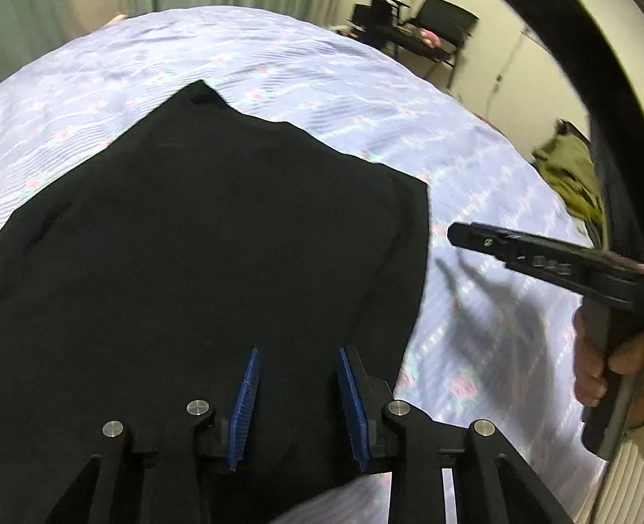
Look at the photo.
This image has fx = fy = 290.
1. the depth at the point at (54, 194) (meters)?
Approx. 0.153 meters.
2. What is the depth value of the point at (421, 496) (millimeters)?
Approx. 44 millimeters.
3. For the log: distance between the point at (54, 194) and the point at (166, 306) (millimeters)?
Approx. 154 millimeters.
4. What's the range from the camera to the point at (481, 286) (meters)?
Approx. 0.225 meters.
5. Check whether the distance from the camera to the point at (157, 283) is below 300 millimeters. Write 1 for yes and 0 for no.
1
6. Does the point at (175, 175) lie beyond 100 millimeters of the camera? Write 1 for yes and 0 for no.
1
